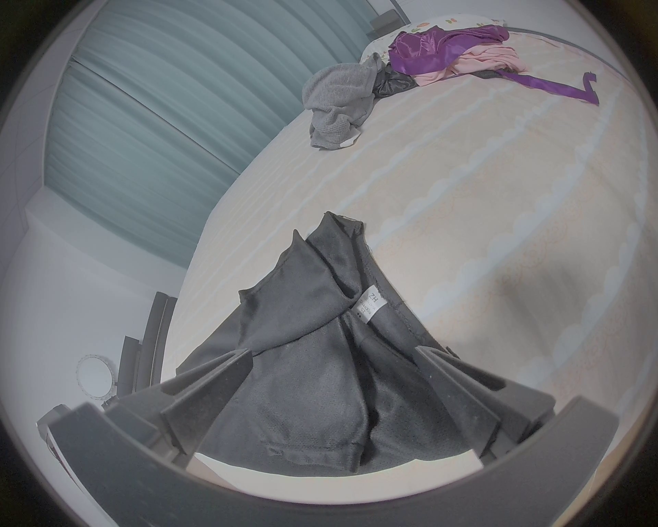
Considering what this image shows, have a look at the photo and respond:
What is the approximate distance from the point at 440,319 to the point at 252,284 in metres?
0.258

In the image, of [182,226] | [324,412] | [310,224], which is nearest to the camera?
[324,412]

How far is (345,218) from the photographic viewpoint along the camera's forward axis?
0.608 ft

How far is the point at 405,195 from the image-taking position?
160mm

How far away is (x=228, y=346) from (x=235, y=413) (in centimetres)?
9.2

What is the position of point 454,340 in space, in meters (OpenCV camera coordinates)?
(0.079, 0.048, 0.092)

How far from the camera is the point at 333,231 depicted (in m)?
0.175

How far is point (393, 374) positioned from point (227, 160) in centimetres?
170.8

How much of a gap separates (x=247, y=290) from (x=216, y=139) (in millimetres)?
1524

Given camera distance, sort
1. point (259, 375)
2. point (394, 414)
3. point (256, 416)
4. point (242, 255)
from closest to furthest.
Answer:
1. point (394, 414)
2. point (256, 416)
3. point (259, 375)
4. point (242, 255)

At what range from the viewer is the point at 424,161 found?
0.160 m

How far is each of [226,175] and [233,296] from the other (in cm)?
149.1

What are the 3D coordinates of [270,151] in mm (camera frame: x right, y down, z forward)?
(-275, -533, 737)

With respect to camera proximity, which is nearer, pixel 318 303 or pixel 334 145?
pixel 318 303

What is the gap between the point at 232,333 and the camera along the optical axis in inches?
8.66

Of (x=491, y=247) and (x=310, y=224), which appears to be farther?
(x=310, y=224)

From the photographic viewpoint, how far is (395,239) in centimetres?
14.9

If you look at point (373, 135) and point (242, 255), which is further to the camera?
point (242, 255)

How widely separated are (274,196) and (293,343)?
33.3cm

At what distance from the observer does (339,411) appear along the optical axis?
0.326 feet

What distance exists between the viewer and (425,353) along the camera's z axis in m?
0.079

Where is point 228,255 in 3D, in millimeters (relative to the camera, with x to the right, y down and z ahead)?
(-261, -22, 423)

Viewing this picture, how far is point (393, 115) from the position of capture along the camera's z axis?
236 mm
